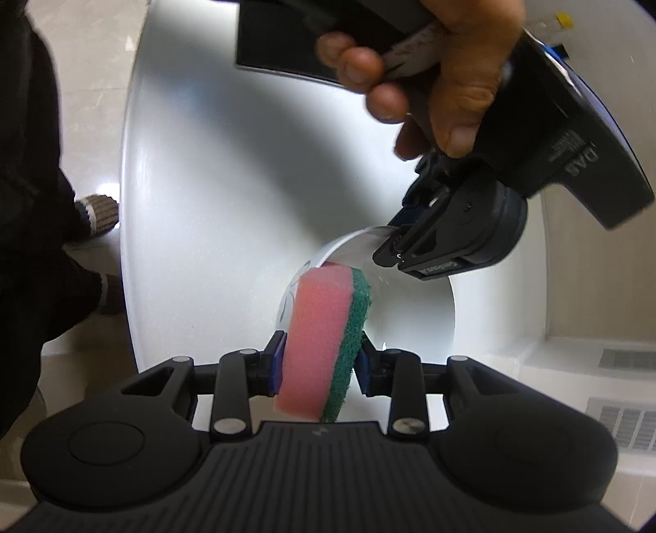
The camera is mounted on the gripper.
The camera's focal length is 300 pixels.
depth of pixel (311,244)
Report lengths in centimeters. around 24.1 centimeters
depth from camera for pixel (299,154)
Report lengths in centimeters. around 23.7 centimeters
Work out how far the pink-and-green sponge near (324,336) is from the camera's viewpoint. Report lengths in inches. around 4.5 inches
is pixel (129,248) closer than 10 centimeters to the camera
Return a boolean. false
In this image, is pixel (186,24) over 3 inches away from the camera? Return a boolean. true
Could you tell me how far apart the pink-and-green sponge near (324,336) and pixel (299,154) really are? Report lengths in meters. around 0.171 meters
